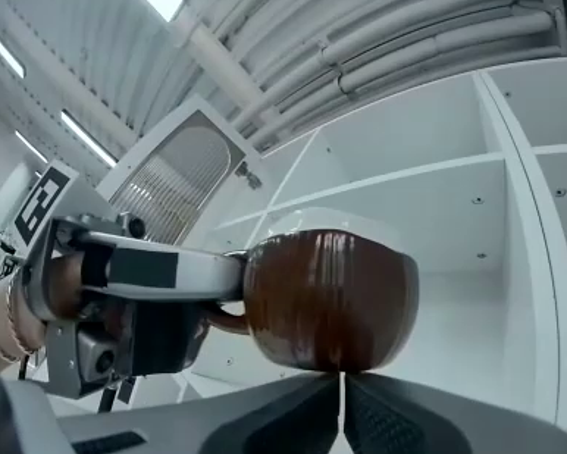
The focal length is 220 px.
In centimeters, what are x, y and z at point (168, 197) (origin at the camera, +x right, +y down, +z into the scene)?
(-31.6, -8.4, 61.0)

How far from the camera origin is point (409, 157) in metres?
0.535

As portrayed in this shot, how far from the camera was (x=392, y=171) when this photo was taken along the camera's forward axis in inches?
23.17

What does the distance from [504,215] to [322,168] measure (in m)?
0.449

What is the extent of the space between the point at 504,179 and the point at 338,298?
0.801 feet

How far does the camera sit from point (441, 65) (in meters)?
0.798

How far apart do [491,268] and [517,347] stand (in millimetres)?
211

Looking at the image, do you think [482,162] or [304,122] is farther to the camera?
[304,122]

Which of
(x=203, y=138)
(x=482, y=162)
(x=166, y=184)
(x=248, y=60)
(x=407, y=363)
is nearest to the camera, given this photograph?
(x=482, y=162)

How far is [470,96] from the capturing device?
0.341 metres

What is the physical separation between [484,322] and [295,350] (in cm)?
35.8

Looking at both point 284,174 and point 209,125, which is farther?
point 284,174

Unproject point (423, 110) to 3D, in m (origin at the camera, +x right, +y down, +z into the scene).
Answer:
(0.306, -0.284, 0.428)

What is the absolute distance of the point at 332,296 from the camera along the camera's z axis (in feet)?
0.301

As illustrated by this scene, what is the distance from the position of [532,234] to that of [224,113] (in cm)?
241.1

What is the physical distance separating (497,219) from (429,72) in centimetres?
103.5

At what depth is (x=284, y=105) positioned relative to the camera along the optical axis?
1.628 meters

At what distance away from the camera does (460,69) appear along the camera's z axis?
2.357ft

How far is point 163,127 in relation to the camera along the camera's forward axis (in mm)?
626

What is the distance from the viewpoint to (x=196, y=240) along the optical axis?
63.5 centimetres

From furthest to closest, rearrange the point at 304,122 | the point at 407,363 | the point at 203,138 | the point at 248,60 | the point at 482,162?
1. the point at 248,60
2. the point at 304,122
3. the point at 203,138
4. the point at 407,363
5. the point at 482,162

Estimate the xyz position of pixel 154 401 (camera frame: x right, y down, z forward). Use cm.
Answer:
(-34.8, 41.0, 44.0)

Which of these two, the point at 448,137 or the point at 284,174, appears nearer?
the point at 448,137
